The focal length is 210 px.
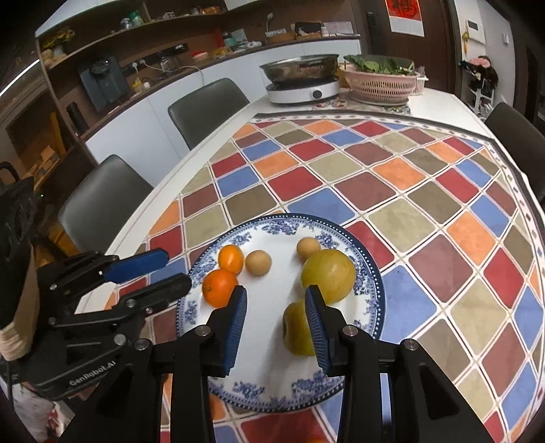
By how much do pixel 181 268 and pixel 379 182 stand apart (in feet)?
1.008

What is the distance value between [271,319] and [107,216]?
74.9 centimetres

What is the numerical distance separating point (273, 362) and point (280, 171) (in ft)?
0.945

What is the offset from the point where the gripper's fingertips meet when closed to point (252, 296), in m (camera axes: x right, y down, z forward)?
(-0.026, 0.028, 0.085)

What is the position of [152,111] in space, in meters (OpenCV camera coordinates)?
(-0.608, -0.608, 0.776)

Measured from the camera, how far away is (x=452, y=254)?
179 millimetres

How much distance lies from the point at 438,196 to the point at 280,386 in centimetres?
30.8

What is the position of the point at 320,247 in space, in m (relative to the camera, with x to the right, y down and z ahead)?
(0.047, 0.013, 0.218)

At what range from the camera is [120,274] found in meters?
0.129

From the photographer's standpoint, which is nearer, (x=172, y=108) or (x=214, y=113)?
(x=172, y=108)

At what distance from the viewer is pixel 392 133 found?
355 mm

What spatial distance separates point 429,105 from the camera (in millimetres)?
441

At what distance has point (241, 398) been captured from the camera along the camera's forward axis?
14.0 centimetres

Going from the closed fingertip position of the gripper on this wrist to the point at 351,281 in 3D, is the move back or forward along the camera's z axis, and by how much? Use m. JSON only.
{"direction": "forward", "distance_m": 0.036}

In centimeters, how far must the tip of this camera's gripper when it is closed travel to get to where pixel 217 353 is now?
6.8

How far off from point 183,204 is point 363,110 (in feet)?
1.652

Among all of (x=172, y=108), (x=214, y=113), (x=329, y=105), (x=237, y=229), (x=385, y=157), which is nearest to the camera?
(x=237, y=229)

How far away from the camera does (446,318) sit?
0.143m

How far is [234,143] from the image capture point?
47.2cm

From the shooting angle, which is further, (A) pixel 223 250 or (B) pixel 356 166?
(B) pixel 356 166

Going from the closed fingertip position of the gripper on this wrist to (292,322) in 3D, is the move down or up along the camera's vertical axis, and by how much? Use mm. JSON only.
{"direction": "down", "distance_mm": 30}

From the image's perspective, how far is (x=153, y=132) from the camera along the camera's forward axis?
2.692ft

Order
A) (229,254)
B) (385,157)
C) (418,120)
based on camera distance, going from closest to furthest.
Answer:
(229,254), (385,157), (418,120)

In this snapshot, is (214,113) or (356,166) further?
(214,113)

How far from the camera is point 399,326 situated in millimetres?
157

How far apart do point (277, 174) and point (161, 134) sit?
888mm

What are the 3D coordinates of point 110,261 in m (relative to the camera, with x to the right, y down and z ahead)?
(-0.128, 0.021, 0.125)
